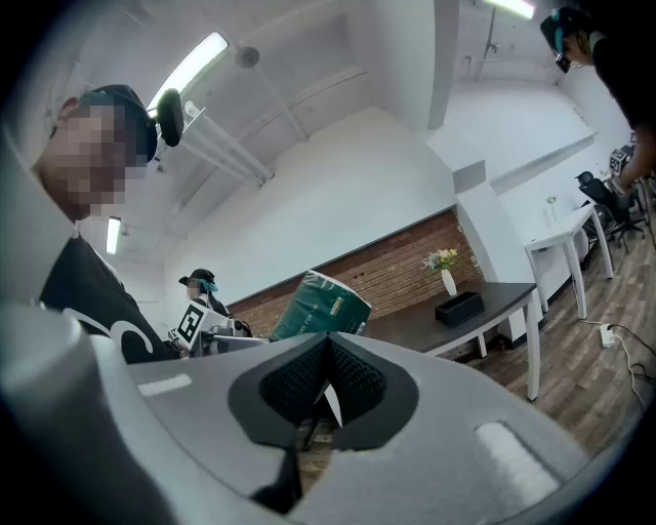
Operator: Which is more close to camera, the point at 224,284 or the point at 468,261?
[A] the point at 224,284 [B] the point at 468,261
Robot: B
Operator: In the actual world, the point at 224,284 is how far from the point at 468,261?
[A] 6.35 m [B] 3.00 m
Robot: B
Operator: If I'm looking through this camera, how far away is the point at 277,306?
[A] 1.82 m [B] 3.88 m
Robot: A
Operator: Check which of the point at 247,301 and the point at 189,254 is farther from the camera.
[A] the point at 247,301 [B] the point at 189,254
Robot: B
Operator: Find the distance between the point at 374,250 and the point at 247,301.
[A] 0.84 m [B] 1.85 m [C] 4.06 m [D] 0.38 m
Robot: B
Operator: closer to camera: the point at 374,250 or the point at 291,177?
[A] the point at 291,177 [B] the point at 374,250
Robot: B
Operator: Report the point-to-point distance between the point at 291,177 and the point at 189,254.
[A] 1.56 m [B] 2.96 m
Robot: B
